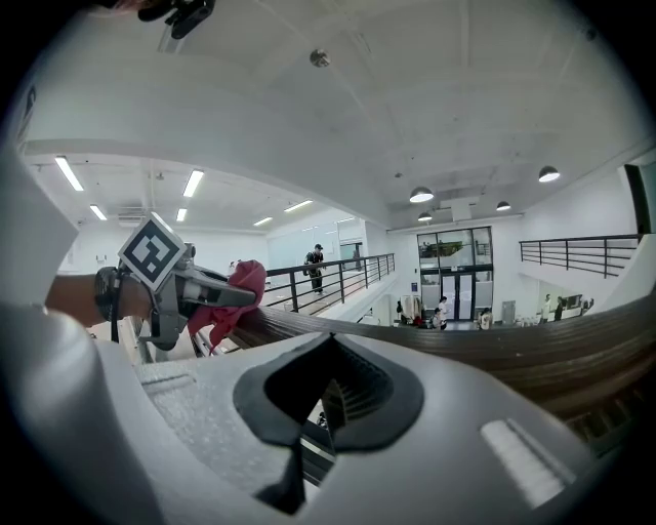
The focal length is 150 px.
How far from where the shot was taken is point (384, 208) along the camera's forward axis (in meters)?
5.890

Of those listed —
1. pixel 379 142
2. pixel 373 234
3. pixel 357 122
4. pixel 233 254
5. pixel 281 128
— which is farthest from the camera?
pixel 233 254

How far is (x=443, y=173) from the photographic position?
3936 millimetres

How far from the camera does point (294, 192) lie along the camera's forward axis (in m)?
2.214

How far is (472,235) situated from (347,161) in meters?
6.336

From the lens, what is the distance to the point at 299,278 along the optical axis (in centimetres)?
624.4

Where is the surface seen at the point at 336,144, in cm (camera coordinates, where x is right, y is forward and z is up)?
(6.0, 291.4, 246.1)

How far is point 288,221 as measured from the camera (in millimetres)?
6592

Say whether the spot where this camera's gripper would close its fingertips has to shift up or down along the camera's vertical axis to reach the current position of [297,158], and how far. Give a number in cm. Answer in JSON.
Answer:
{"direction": "up", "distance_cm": 150.4}

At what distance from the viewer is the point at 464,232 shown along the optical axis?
566.8 centimetres

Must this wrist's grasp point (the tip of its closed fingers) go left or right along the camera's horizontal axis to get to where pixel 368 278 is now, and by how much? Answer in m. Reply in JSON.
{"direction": "right", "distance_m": 1.023}

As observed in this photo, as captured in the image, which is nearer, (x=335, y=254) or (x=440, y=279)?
(x=335, y=254)

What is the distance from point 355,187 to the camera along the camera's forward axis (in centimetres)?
359.3

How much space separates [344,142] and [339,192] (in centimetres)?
130.1

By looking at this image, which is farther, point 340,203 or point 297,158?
point 340,203

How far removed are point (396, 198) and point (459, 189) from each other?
8.475 ft

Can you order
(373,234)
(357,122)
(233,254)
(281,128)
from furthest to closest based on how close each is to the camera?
(233,254), (373,234), (357,122), (281,128)

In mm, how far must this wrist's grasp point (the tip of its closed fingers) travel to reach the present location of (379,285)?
4473

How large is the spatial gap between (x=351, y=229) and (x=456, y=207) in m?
4.349

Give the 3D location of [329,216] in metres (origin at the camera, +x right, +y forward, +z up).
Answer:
(-0.159, 5.545, 1.491)

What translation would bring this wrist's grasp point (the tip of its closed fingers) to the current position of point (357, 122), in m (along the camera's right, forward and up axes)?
(0.463, 2.342, 2.702)

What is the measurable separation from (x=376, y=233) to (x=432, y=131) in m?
3.659

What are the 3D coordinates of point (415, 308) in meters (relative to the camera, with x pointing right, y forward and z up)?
(3.749, 6.426, -2.329)

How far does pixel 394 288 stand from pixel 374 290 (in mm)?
3908

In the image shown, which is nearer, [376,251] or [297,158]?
[297,158]

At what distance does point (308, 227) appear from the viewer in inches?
238.04

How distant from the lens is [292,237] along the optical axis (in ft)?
21.256
